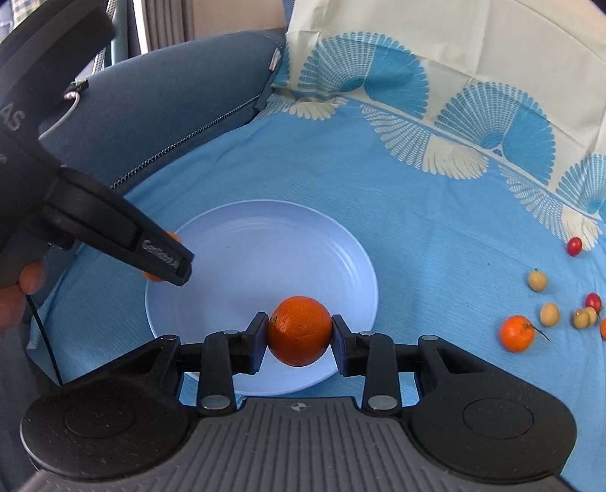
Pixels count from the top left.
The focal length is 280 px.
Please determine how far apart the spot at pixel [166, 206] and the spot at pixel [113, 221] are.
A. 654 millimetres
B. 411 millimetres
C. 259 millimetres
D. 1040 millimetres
C
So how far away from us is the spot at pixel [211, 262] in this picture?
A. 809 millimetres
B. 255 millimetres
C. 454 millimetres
B
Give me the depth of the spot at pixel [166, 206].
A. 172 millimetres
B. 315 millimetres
B
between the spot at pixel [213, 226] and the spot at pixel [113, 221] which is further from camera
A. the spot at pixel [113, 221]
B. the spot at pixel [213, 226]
B
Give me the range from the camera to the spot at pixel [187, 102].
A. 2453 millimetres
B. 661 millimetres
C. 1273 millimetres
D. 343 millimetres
D
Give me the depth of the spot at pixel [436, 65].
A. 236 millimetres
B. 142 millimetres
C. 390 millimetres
C
